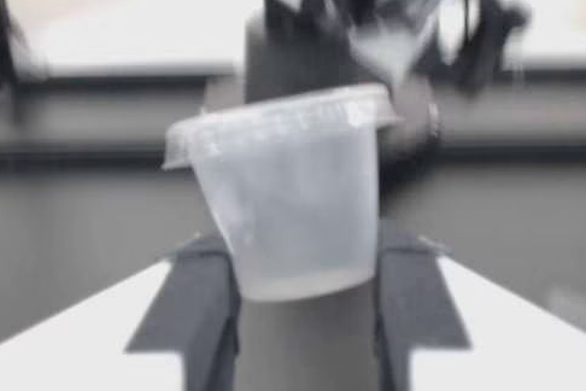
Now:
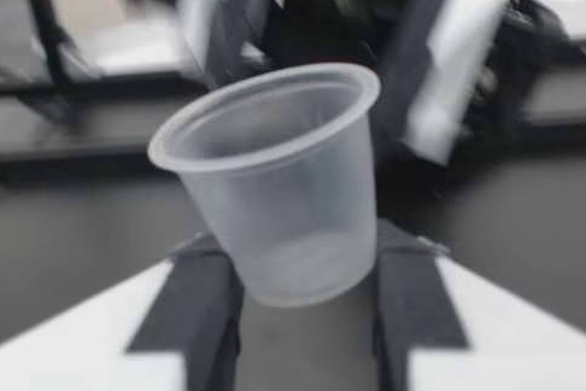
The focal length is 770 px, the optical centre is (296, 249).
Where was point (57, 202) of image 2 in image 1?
[3, 193]
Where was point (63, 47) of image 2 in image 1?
[12, 39]
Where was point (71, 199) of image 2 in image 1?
[17, 191]
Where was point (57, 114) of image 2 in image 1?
[2, 102]
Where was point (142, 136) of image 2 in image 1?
[90, 134]
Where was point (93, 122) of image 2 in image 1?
[36, 113]
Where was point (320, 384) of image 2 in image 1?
[259, 376]
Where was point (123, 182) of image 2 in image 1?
[70, 177]
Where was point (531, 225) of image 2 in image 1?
[460, 235]
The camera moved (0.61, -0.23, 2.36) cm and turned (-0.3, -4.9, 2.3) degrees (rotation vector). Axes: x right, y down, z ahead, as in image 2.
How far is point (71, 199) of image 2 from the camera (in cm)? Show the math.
In image 1: (17, 191)
Lens distortion: small
Without the rotation = (17, 191) rotated by (0.3, 4.9, -2.3) degrees = (87, 198)
Parallax in x = 87 - 71 = 16 px
Pixels from centre = 87 - 296 = -209 px
Depth = (focal length × move right - pixels from centre × move ahead) / parallax = (770 × 0.61 - (-209) × 2.36) / 16 = (469.7 - (-493.24)) / 16 = 962.94 / 16 = 60.2 cm
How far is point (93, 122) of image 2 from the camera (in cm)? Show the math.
In image 1: (36, 113)
Lens distortion: small
Without the rotation = (36, 113) rotated by (0.3, 4.9, -2.3) degrees = (102, 121)
Parallax in x = 102 - 93 = 9 px, too small to triangulate
Depth ≈ 74.1 cm
